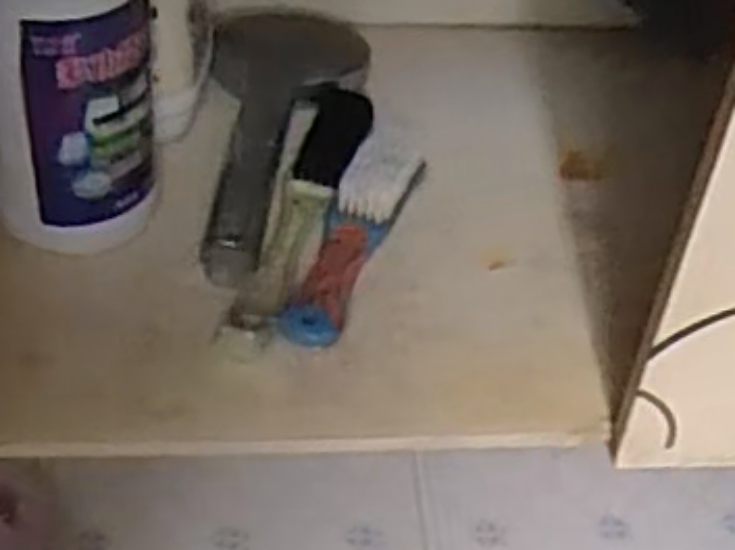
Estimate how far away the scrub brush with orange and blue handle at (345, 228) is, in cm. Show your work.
Edge pixels: (398, 143), (295, 345)
Actual span parallel to the image plane ≈ 11.6 cm
Apparent span = √((398 - 295)² + (345 - 143)²) = 227 px
Focal length ≈ 1200 px
Distance from the camera = focal length × actual span / apparent span = 1200 × 11.6 / 227 = 61.3 cm
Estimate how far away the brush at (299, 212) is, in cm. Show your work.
Edge pixels: (349, 88), (240, 332)
Actual span parallel to the image plane ≈ 13.9 cm
Apparent span = √((349 - 240)² + (332 - 88)²) = 267 px
Distance from the camera = focal length × actual span / apparent span = 1200 × 13.9 / 267 = 62.5 cm
